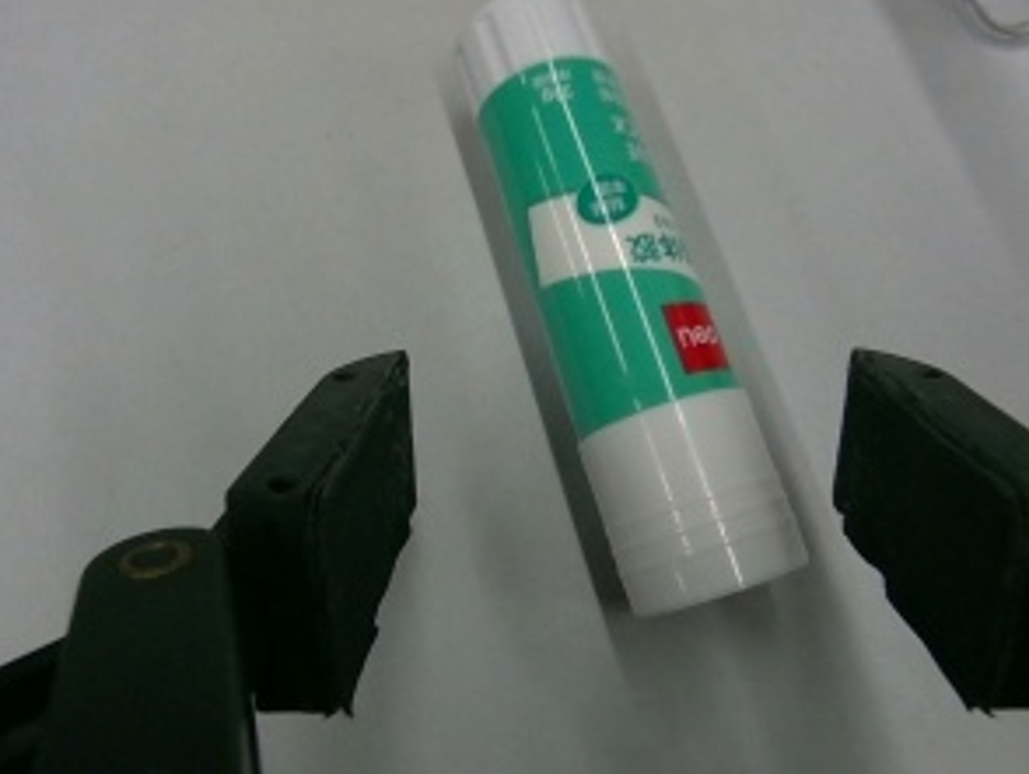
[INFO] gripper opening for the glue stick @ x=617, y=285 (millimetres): 22
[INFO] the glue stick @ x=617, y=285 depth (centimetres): 10.6
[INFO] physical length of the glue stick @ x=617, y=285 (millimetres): 95
